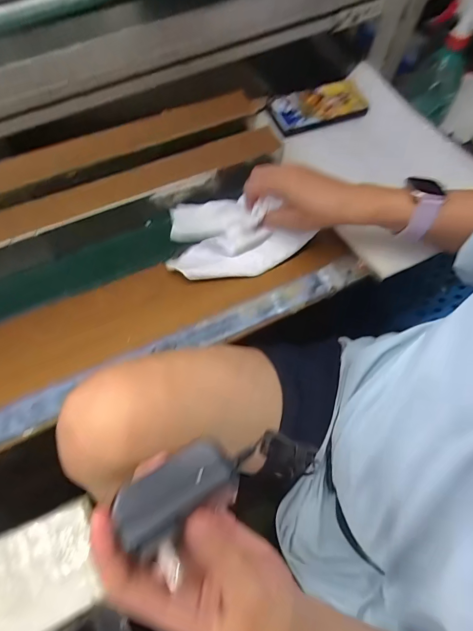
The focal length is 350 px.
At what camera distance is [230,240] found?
17.98 inches

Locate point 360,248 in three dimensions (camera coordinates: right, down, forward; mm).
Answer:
(160, -86, 457)

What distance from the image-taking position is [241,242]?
1.498 ft

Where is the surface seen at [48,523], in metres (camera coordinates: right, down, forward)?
(-0.210, 0.233, 0.388)

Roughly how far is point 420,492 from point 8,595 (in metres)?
0.416

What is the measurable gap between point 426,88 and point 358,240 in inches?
13.18

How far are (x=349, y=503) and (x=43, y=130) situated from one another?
61.6 cm

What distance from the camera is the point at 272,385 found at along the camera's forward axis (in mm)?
398

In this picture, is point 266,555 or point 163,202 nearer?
point 266,555

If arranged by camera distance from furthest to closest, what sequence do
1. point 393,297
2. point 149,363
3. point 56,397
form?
point 393,297
point 56,397
point 149,363

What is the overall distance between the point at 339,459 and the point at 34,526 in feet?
1.156

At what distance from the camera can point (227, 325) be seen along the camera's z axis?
421 millimetres

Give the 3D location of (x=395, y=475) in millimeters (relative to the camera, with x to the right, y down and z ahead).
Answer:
(140, 142, 309)

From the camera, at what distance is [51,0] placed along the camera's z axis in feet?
1.641

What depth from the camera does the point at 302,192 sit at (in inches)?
16.30

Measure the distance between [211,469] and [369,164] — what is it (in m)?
0.617

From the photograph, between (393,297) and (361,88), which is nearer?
(361,88)

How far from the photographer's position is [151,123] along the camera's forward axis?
1.555 ft

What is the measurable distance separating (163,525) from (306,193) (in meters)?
0.363

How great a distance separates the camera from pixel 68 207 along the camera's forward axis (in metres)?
0.470

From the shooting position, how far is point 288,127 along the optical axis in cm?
58.6

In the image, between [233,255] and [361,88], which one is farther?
[361,88]

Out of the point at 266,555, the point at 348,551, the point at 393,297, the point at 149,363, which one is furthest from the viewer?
the point at 393,297
